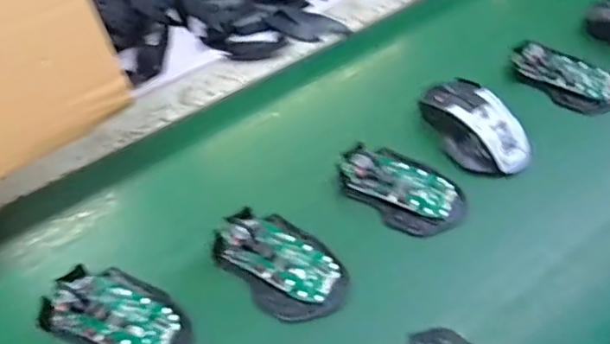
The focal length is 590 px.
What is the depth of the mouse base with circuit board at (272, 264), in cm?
48.0
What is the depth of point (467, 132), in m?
0.541
